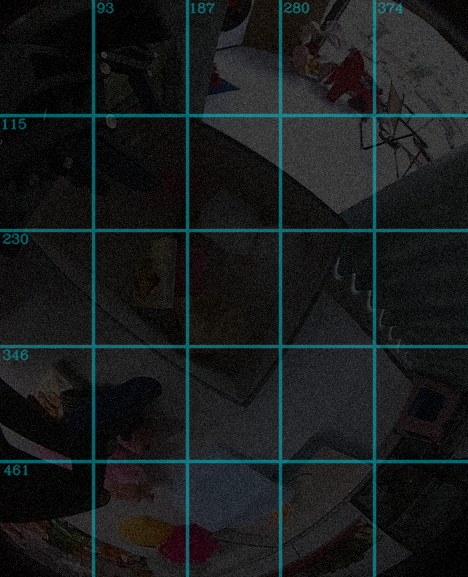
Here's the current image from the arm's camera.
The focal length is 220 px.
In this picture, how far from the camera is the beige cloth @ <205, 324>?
20.7 cm
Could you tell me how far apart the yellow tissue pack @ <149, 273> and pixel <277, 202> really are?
16.2 cm
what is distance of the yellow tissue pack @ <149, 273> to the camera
21.6 cm
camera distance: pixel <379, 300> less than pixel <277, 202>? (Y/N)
N
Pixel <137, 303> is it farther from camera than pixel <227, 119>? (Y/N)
N
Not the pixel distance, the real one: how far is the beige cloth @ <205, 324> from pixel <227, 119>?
111.5 cm
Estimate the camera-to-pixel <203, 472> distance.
22.5 cm
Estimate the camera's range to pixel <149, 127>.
22.5 cm
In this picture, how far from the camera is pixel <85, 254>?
24.0 cm
